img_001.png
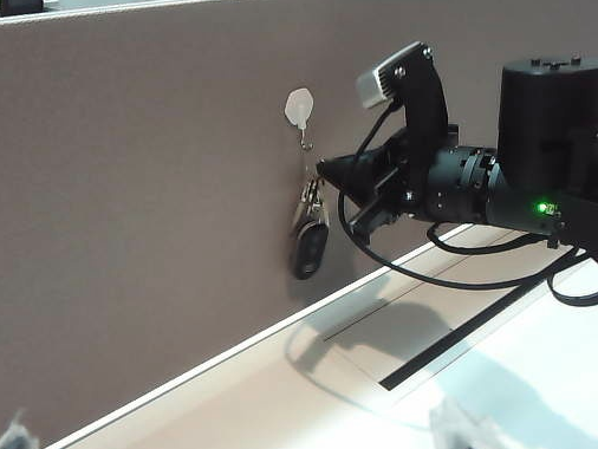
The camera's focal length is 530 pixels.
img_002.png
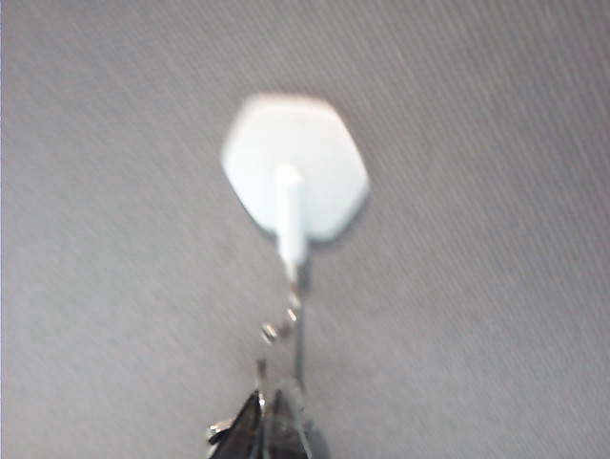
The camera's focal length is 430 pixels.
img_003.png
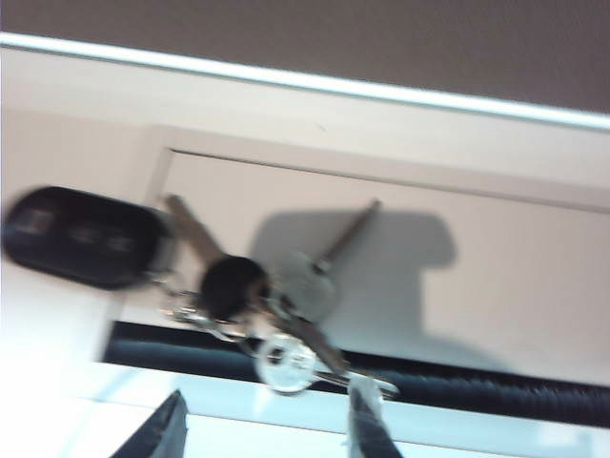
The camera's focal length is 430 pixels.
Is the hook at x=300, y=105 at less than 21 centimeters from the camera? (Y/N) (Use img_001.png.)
N.
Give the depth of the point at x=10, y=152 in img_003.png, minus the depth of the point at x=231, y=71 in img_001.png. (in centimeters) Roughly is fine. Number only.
-21
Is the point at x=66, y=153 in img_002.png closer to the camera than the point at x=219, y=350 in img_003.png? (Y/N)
Y.
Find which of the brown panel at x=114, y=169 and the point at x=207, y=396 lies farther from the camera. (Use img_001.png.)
point at x=207, y=396
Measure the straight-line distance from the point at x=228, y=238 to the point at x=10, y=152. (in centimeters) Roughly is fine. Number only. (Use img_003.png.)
11
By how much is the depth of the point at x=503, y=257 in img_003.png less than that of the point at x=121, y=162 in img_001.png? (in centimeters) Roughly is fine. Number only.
18
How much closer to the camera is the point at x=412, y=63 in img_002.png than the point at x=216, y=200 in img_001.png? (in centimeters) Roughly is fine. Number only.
37
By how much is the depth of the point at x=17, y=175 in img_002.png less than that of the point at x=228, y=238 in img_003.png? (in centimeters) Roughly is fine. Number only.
7
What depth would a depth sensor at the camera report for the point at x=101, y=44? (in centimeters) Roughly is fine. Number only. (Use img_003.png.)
20
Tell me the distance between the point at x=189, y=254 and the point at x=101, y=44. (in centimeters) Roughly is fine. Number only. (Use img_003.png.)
10
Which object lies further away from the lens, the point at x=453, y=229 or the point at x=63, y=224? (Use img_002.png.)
point at x=63, y=224
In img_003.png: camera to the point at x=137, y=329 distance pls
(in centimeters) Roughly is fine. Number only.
17
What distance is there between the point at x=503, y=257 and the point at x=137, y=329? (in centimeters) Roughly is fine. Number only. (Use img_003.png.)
16
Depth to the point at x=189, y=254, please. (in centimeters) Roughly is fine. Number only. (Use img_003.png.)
19
